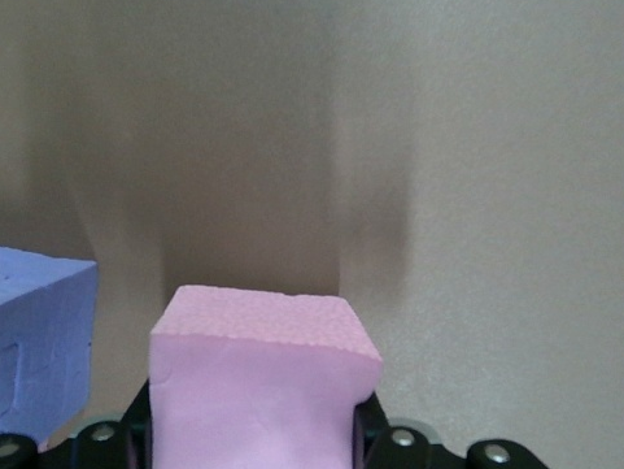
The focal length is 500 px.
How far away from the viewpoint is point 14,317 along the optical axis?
146 millimetres

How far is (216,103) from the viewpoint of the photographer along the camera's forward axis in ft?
0.606

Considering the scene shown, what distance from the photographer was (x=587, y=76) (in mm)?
178

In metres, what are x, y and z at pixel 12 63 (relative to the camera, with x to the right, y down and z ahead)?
(-0.115, -0.066, 0.185)

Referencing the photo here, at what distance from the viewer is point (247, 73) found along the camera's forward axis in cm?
18.3

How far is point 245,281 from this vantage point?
0.194 m

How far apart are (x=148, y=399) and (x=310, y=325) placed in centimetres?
4.8

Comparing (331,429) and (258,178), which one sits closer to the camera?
(331,429)

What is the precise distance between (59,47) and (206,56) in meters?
0.057

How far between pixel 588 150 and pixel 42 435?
0.217 meters

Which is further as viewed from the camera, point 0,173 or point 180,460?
point 0,173

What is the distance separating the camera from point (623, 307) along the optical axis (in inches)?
7.45

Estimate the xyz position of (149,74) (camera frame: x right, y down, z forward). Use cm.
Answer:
(-6.1, -6.0, 18.4)

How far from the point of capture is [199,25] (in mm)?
181

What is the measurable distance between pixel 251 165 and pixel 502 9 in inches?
4.15

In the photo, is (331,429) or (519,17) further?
(519,17)

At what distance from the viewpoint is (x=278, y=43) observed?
7.13 inches

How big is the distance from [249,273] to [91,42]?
106mm

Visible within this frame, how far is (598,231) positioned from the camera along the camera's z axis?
0.186 metres

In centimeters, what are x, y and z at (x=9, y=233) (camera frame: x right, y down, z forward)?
(-12.0, 0.0, 19.5)

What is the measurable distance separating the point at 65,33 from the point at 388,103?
124mm
